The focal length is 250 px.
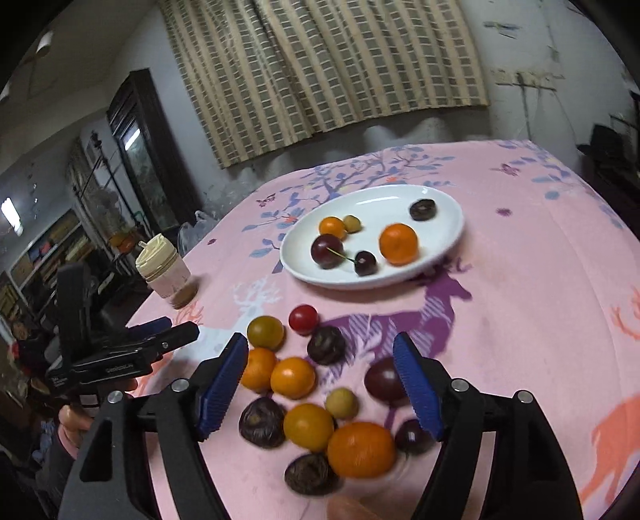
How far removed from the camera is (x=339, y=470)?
0.118 m

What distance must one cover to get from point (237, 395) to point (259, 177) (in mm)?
1352

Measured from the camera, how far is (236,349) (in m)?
0.098

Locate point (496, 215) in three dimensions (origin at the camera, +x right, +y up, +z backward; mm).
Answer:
(250, 82, -282)

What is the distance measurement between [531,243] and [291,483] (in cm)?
34.1

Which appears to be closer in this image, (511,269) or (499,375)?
(499,375)

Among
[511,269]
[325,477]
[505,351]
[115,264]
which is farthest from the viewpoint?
[115,264]

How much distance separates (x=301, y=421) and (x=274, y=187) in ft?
2.331

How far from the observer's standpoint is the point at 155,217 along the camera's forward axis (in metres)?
1.597

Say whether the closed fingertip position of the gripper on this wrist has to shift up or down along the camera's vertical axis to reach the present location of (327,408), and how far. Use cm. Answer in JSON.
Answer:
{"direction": "down", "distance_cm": 6.3}

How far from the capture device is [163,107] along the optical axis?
45.27 inches

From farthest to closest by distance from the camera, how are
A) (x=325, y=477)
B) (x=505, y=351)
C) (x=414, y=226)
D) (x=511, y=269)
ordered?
(x=414, y=226) → (x=511, y=269) → (x=505, y=351) → (x=325, y=477)

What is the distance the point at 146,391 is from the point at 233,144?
1.269 meters

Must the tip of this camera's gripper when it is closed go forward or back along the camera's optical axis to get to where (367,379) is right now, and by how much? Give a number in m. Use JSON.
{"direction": "forward", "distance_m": 0.038}

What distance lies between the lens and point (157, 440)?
186 mm

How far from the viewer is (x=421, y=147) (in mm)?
586

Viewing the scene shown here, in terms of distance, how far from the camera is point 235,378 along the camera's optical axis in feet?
0.291

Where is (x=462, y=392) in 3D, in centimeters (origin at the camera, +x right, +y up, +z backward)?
(4.4, -3.8, -6.1)

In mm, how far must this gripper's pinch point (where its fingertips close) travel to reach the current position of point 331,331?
87

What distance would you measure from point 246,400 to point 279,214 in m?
0.429

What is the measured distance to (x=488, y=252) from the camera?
238 millimetres

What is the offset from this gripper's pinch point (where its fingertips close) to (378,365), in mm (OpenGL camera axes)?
(40, -30, -35)

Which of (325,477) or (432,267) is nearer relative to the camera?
(325,477)

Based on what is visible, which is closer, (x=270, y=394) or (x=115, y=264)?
(x=270, y=394)

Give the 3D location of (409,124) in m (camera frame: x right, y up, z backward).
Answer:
(0.392, 0.657, -0.903)

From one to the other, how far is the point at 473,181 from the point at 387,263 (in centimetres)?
27.9

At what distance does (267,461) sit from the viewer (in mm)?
152
